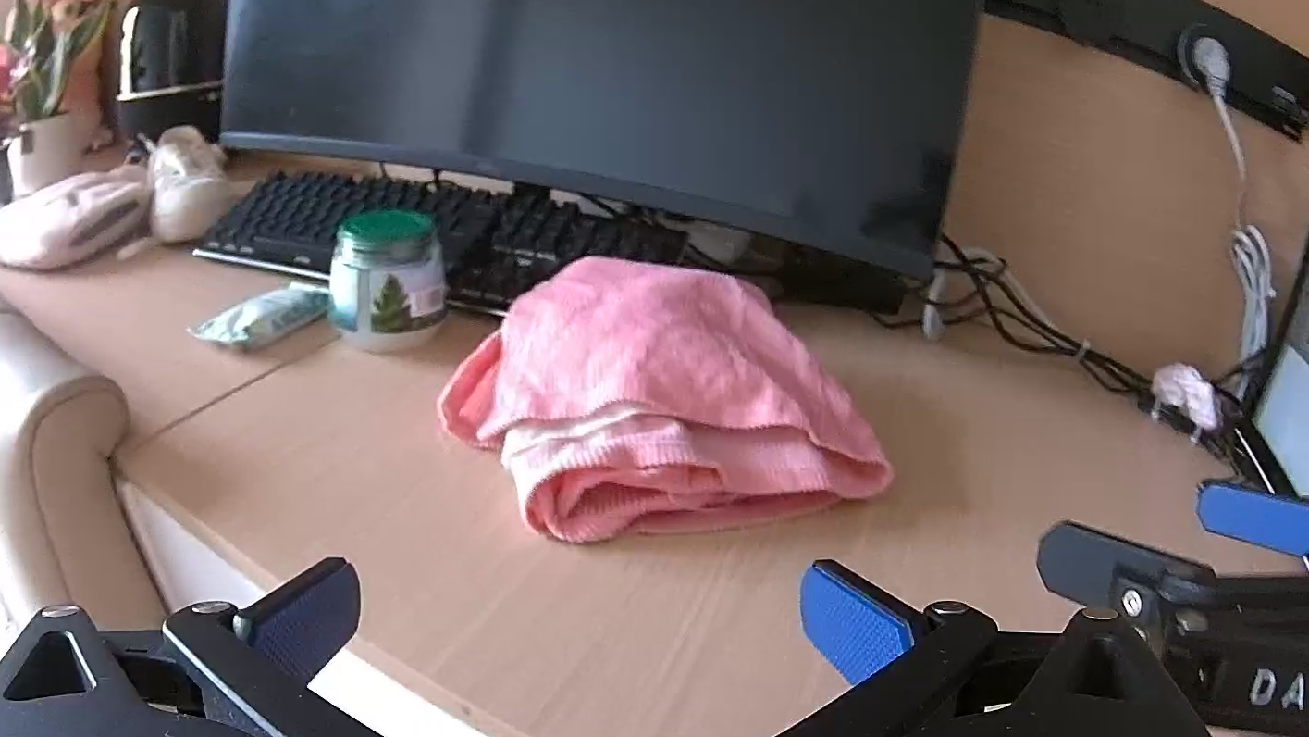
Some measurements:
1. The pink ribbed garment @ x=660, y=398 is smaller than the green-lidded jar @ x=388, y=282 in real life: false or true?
false
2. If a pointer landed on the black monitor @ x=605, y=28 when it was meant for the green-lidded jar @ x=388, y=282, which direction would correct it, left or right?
left
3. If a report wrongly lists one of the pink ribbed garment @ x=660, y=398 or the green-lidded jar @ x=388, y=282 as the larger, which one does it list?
the green-lidded jar
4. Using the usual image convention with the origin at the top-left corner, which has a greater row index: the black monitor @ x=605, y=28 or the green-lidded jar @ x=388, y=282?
the green-lidded jar
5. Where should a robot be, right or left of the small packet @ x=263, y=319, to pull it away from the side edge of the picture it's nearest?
right
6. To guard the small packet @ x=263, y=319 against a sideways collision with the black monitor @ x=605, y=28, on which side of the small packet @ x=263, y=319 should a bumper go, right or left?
right
